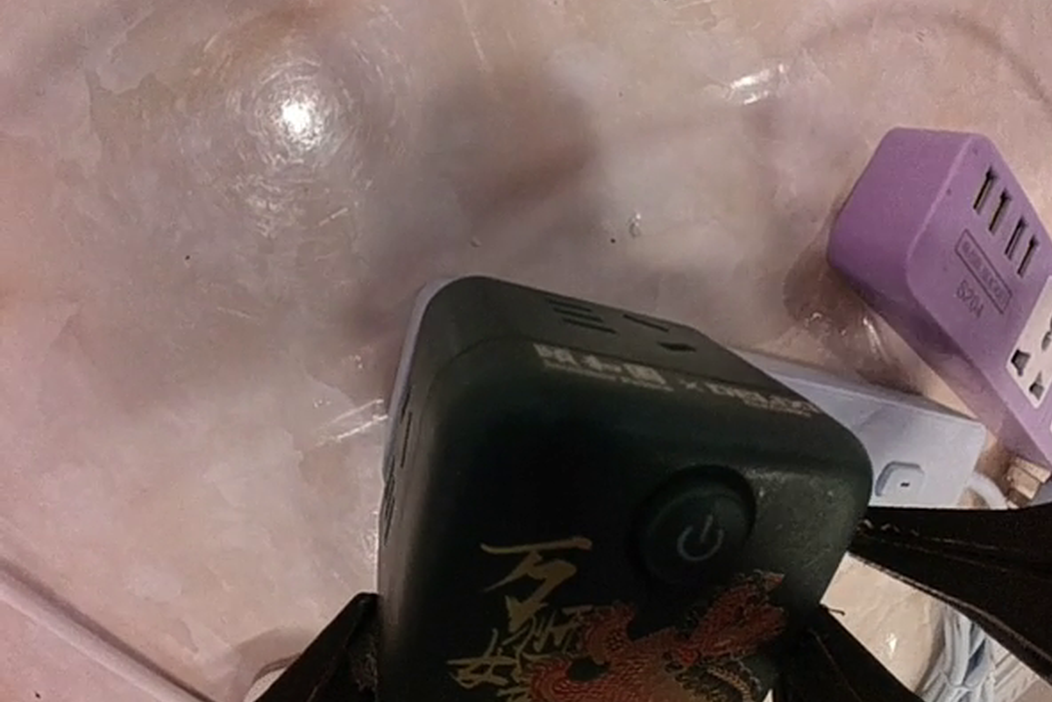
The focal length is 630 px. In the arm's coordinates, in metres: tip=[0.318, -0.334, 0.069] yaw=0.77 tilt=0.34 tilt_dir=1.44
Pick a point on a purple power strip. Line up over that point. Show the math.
Purple power strip: pixel (937, 239)
Where the gripper would land: (578, 622)
Error right in the picture ≈ 0.101 m
Error up in the picture ≈ 0.055 m
Picture right, in the arm's axes = (cos(yaw), sin(yaw)) = (cos(0.77), sin(0.77)) = (0.718, 0.696)
Picture up, in the arm's axes = (-sin(yaw), cos(yaw)) = (-0.696, 0.718)
Move = error right × picture right + error up × picture up = 0.101 × (0.718, 0.696) + 0.055 × (-0.696, 0.718) = (0.034, 0.110) m
Goal = tip + move = (0.318, -0.334) + (0.034, 0.110) = (0.352, -0.224) m
Distance to move = √(0.034² + 0.110²) = 0.115 m
Lined up before the move (within 0.02 m)? 0.115 ≥ 0.02, so no
